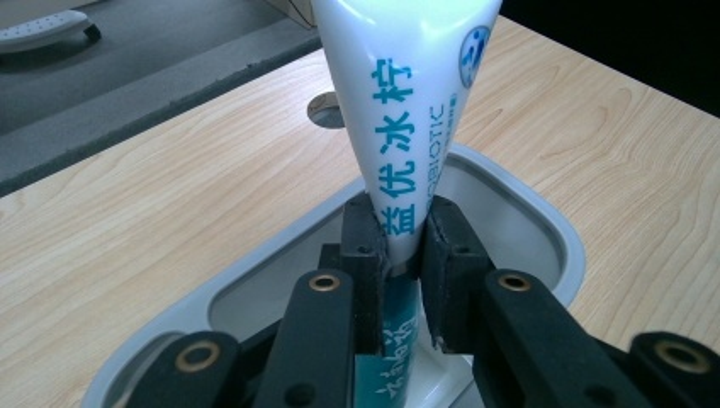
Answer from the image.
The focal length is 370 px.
Question: Tell me the depth offset from the point at <289, 136> to the point at <138, 126>. Give it in cm. Digits only.
Answer: 84.5

Question: Point to a grey tray.
Answer: <542, 223>

